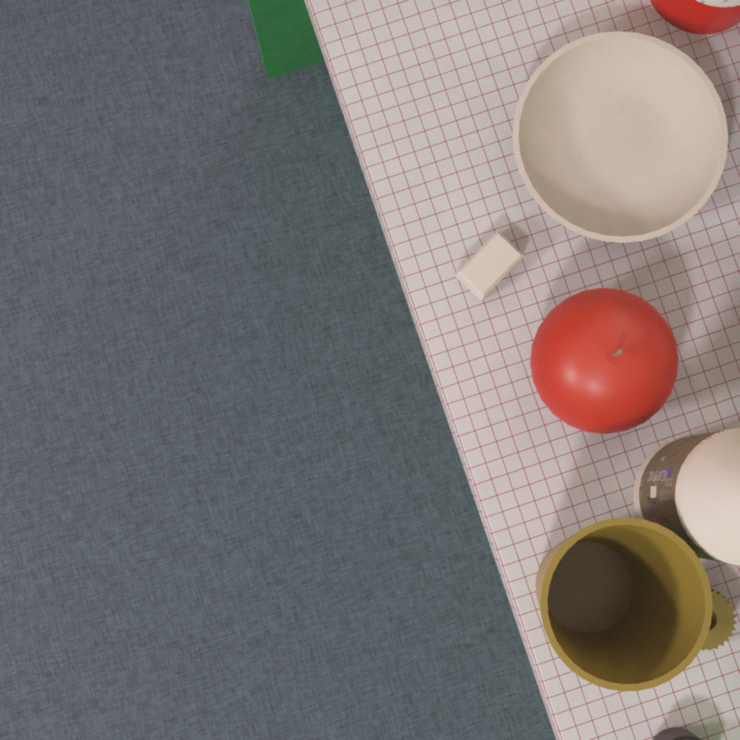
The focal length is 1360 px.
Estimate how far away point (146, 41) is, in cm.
159.9
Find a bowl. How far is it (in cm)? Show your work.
Pixel: (620, 137)
Edges: (544, 61), (696, 212)
Size in pixels = sqrt((696 - 544)^2 + (212 - 61)^2) = 214 px
Actual size ≈ 10.5 cm
Distance from the camera = focal length * actual size / size in pixels = 1360 * 10.5 / 214 = 66.7 cm
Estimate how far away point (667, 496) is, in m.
0.60
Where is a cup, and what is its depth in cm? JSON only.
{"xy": [624, 603], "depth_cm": 66.9}
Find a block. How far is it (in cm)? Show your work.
Pixel: (489, 265)
Edges: (468, 287), (510, 243)
Size in pixels = sqrt((510 - 468)^2 + (287 - 243)^2) = 61 px
Actual size ≈ 3.0 cm
Distance from the camera = focal length * actual size / size in pixels = 1360 * 3.0 / 61 = 66.9 cm
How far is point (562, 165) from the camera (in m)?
0.69
